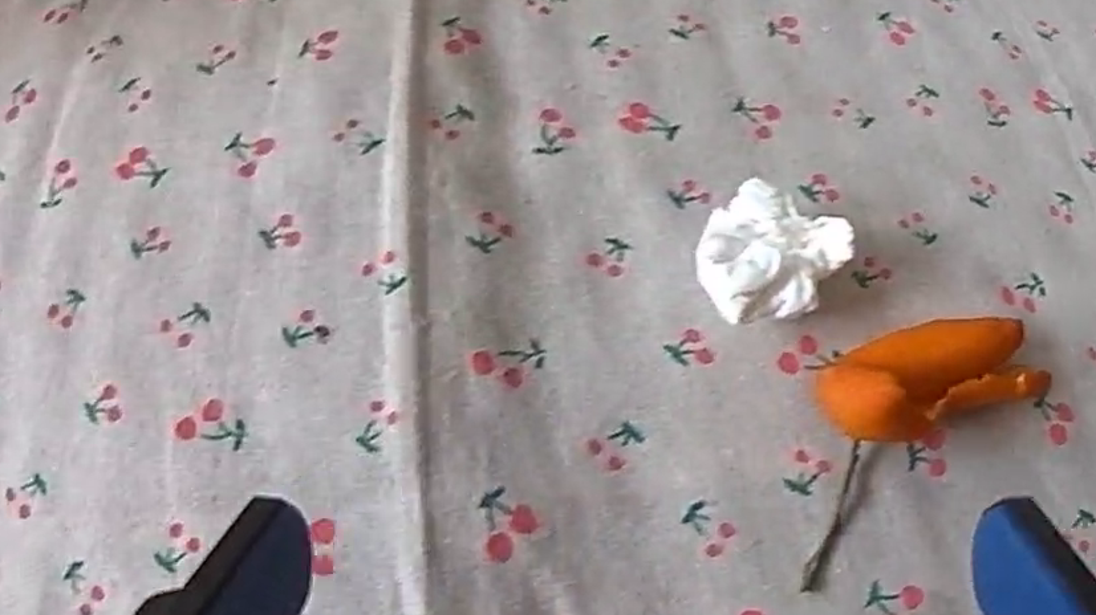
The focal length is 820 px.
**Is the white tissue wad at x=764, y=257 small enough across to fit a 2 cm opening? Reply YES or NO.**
NO

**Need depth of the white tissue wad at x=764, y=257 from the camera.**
20.3 cm

